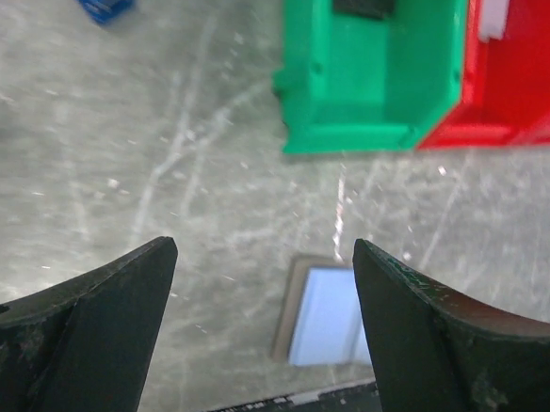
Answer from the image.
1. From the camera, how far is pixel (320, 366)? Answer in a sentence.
The camera is separated from pixel (320, 366) by 372 millimetres.
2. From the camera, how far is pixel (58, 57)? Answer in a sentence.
The camera is separated from pixel (58, 57) by 244 millimetres.
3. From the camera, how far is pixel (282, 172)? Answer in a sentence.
The camera is separated from pixel (282, 172) by 315 millimetres.
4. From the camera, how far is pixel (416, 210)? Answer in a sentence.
The camera is separated from pixel (416, 210) by 374 millimetres.
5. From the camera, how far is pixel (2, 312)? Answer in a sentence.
The camera is separated from pixel (2, 312) by 75 millimetres.
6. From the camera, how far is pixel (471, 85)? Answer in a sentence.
The camera is separated from pixel (471, 85) by 269 millimetres.
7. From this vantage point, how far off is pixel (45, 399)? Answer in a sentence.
The distance between the lens and pixel (45, 399) is 75 millimetres.
